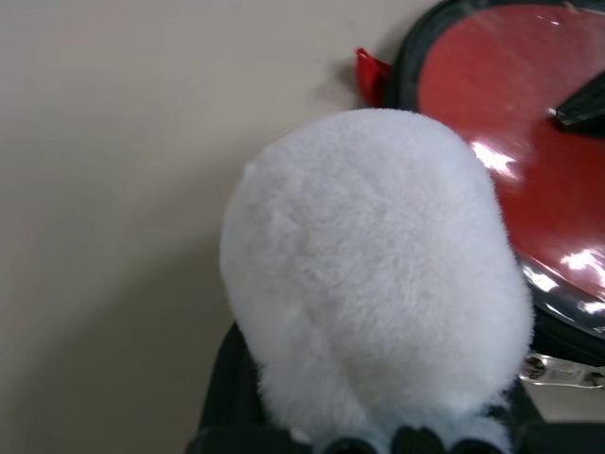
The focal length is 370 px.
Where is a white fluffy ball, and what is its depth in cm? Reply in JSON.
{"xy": [377, 284], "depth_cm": 5.9}
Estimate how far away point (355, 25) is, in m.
0.160
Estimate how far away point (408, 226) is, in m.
0.061
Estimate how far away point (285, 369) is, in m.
0.062
